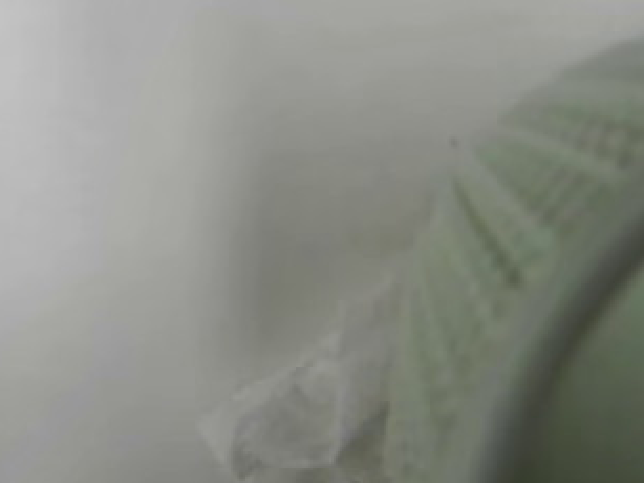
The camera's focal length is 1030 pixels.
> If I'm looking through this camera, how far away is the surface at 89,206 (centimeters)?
18.0 centimeters.
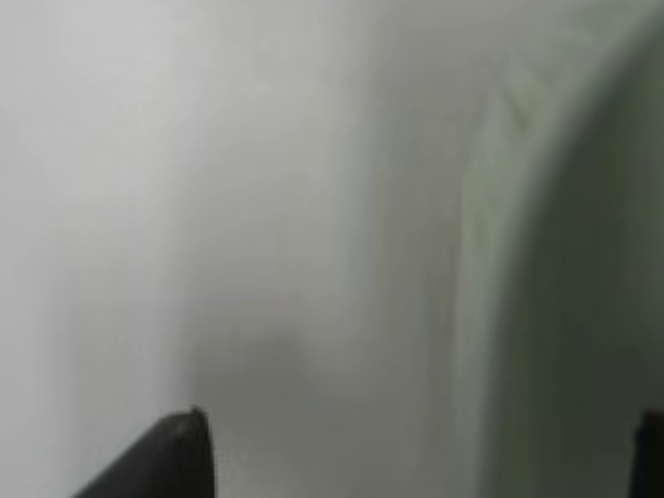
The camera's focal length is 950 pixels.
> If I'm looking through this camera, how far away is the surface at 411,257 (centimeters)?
16.8 centimeters.
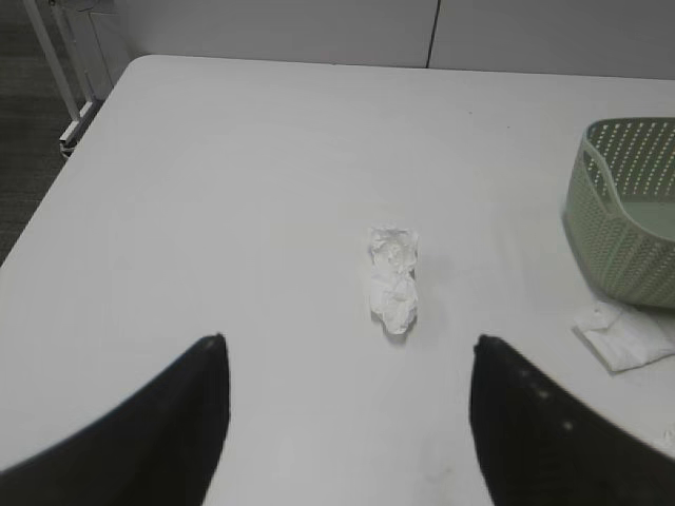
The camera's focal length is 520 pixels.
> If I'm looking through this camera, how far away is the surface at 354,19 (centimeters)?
66.9 centimeters.
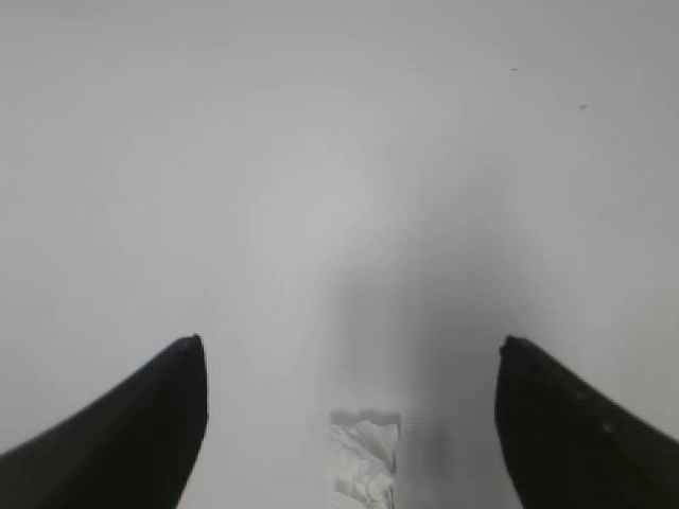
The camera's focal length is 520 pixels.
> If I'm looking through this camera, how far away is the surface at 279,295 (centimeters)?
34.2 centimeters.
